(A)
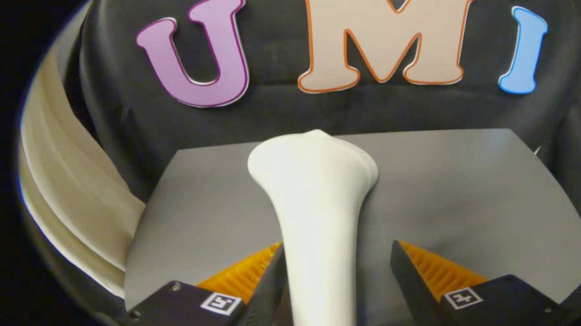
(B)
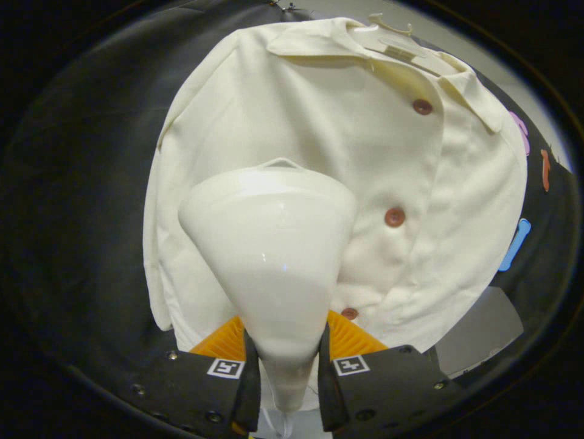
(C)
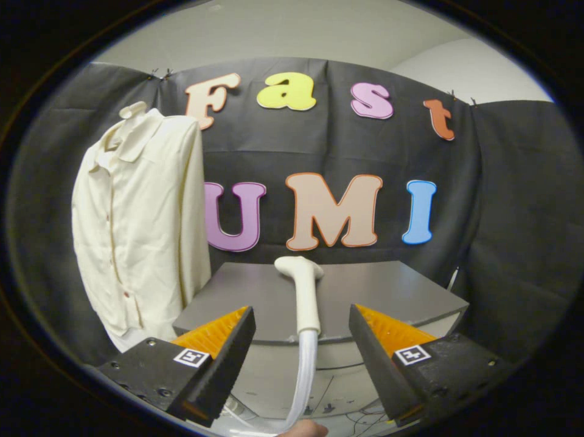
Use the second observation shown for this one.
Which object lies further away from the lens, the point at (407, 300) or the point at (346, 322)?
the point at (407, 300)

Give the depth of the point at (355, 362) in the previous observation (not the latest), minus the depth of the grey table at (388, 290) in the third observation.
-11.5 inches

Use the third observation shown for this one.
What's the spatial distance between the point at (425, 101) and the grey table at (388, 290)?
around 38.1 inches

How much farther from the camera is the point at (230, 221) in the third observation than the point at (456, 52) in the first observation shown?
16.9 inches

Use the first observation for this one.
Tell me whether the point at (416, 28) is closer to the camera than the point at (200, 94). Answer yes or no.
yes

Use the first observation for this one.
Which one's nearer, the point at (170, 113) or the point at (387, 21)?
the point at (387, 21)

